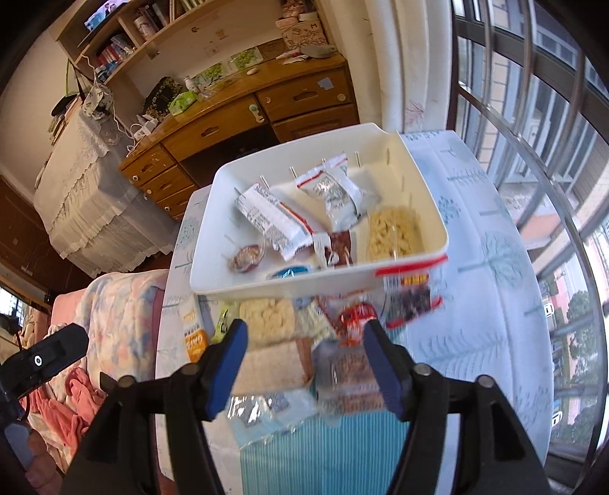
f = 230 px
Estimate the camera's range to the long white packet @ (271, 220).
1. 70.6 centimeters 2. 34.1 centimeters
2.
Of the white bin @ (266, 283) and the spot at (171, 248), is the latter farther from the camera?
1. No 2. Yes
2.
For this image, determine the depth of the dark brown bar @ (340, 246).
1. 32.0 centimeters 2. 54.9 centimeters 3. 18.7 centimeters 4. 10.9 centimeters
1.
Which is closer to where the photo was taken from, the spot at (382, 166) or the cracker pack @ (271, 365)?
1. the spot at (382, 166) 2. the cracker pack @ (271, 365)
2.
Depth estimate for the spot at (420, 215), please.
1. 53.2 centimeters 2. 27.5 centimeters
2.
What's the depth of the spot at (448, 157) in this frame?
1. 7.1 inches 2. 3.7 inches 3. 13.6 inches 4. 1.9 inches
3.
